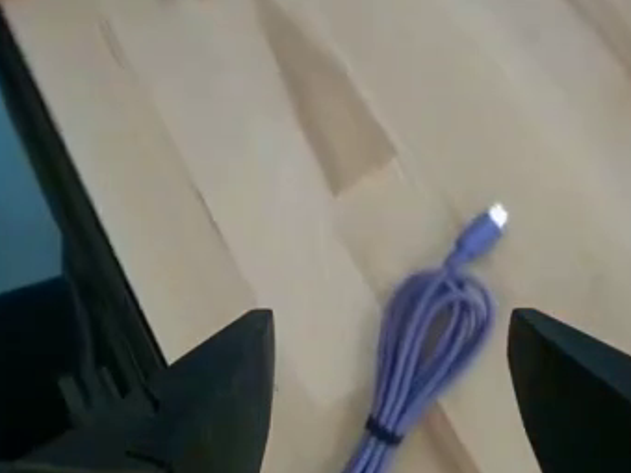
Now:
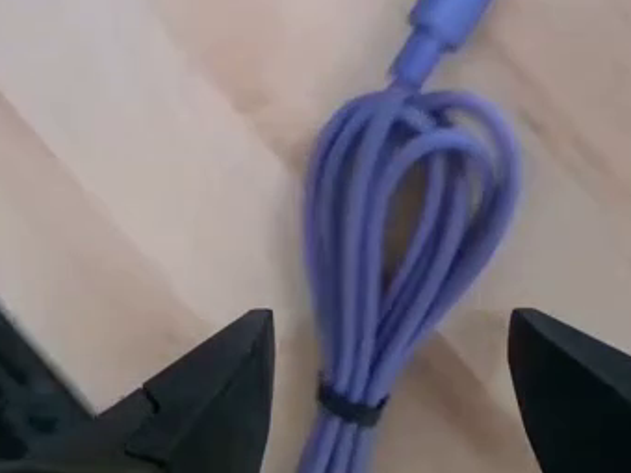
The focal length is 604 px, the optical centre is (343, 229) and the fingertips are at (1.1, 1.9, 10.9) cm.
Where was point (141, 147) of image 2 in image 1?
[295, 275]
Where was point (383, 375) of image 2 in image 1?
[406, 417]
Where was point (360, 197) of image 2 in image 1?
[418, 317]
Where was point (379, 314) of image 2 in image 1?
[412, 381]
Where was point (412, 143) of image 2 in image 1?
[447, 295]
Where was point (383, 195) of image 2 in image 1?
[429, 317]
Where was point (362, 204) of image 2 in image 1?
[418, 320]
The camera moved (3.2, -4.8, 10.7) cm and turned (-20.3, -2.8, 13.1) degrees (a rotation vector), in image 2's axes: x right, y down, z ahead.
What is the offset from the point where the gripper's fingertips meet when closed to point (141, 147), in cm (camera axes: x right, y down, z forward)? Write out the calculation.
In image 1: (295, 275)
Lens distortion: small
Corrected for the turn = (295, 275) rotated by (20.3, 2.8, -13.1) degrees = (310, 65)
Shift in x = 310 - 141 = 169 px
Pixels from centre = 310 - 343 = -33 px
Depth = (focal length · move right - pixels from centre · move ahead) / shift = (604 · 3.2 - (-33) · 10.7) / 169 = (1932.8 - (-353.1)) / 169 = 2285.9 / 169 = 13.5 cm
Right of the camera = (x - centre x) · depth / focal length = (141 - 343) · 13.5 / 604 = -4.5 cm
Down from the camera = (y - centre y) · depth / focal length = (147 - 229) · 13.5 / 604 = -1.8 cm
Offset = (right, down, depth) - fingertips = (-4.5, -1.8, 13.5) - (1.1, 1.9, 10.9) = (-5.6, -3.7, 2.6) cm
Between the fingers? no
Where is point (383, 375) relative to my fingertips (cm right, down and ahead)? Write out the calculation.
In image 1: (406, 417)
Lens distortion: small
Corrected for the turn = (406, 417) rotated by (20.3, 2.8, -13.1) degrees = (449, 178)
Shift in y = 178 - 375 = -197 px
Pixels from centre = 178 - 229 = -51 px
Depth = (focal length · move down - pixels from centre · move ahead) / shift = (604 · (-4.8) - (-51) · 10.7) / (-197) = (-2899.2 - (-545.7)) / (-197) = -2353.5 / (-197) = 11.9 cm
Right of the camera = (x - centre x) · depth / focal length = (383 - 343) · 11.9 / 604 = 0.8 cm
Down from the camera = (y - centre y) · depth / focal length = (375 - 229) · 11.9 / 604 = 2.9 cm
Offset = (right, down, depth) - fingertips = (0.8, 2.9, 11.9) - (1.1, 1.9, 10.9) = (-0.3, 1.0, 1.0) cm
Between the fingers? maybe
